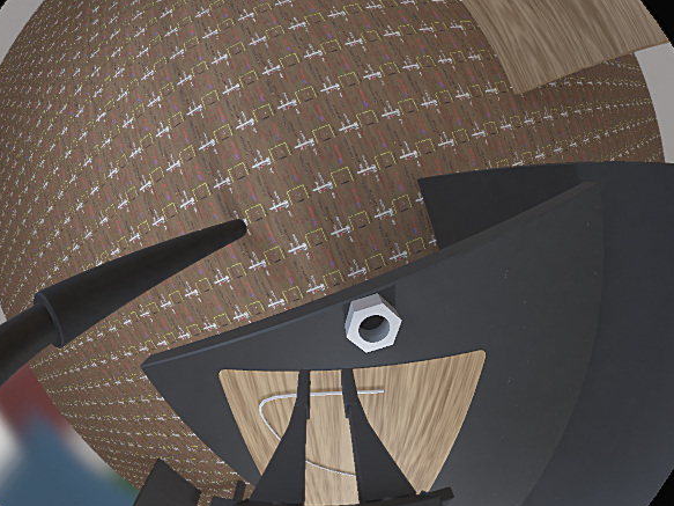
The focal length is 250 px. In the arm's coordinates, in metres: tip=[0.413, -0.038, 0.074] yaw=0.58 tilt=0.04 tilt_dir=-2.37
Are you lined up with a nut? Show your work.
Nut: pixel (377, 334)
Spot straight below the gripper: (325, 328)
Offset right in the image ≈ 0.043 m
Offset up in the image ≈ 0.000 m
Image right, in the arm's axes = (cos(yaw), sin(yaw)) = (cos(0.58), sin(0.58)) = (0.836, 0.548)
Image up, in the arm's axes = (-sin(yaw), cos(yaw)) = (-0.548, 0.836)
Move = offset right × image right + offset up × image up = 0.043 × (0.836, 0.548) + 0.000 × (-0.548, 0.836) = (0.036, 0.024) m
New position = tip + move = (0.413, -0.038) + (0.036, 0.024) = (0.449, -0.014) m
Distance to move = √(0.036² + 0.024²) = 0.043 m
Lined up (within 0.02 m)? 0.043 ≥ 0.02, so no
